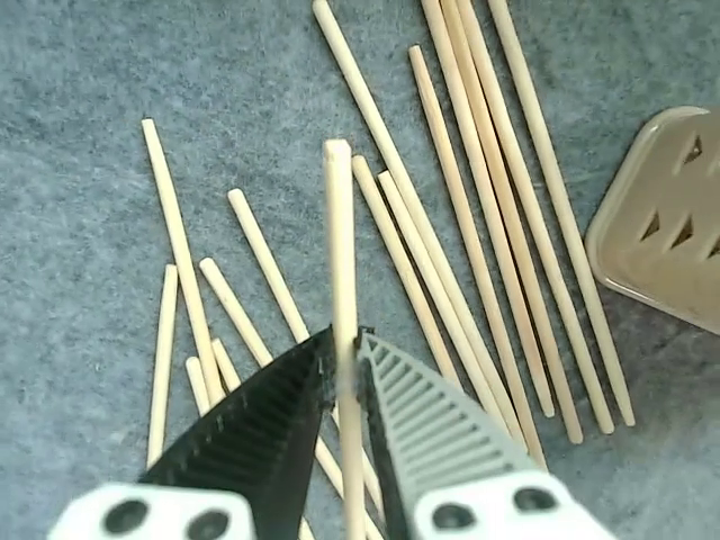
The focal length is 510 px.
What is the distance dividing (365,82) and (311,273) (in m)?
0.072

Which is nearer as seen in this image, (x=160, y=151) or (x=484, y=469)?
(x=484, y=469)

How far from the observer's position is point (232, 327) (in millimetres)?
197

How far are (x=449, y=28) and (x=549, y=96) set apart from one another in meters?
0.044

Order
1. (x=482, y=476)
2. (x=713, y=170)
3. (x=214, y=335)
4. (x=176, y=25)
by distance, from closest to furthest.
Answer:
(x=482, y=476) → (x=713, y=170) → (x=176, y=25) → (x=214, y=335)

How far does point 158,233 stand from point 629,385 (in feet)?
0.647

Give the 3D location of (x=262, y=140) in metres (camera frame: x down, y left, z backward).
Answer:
(-0.047, 0.035, -0.183)

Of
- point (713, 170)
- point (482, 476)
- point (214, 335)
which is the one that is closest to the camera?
point (482, 476)

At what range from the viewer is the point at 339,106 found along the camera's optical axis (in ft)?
0.597

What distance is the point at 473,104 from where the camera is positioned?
18.1 cm

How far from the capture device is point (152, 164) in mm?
182

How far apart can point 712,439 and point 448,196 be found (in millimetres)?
157

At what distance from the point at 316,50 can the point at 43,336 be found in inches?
5.80

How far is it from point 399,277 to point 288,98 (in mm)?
77

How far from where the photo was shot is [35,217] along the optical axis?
185mm

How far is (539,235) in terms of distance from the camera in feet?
0.629

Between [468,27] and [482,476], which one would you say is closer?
[482,476]

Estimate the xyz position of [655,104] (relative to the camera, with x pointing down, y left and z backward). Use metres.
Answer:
(-0.062, -0.109, -0.188)

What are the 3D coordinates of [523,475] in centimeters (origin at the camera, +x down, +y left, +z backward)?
(3.1, -2.5, -7.7)

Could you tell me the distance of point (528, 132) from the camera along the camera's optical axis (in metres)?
0.188

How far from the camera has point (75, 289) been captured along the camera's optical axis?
0.625 feet

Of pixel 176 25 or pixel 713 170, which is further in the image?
pixel 176 25

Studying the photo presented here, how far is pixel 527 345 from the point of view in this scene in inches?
7.95
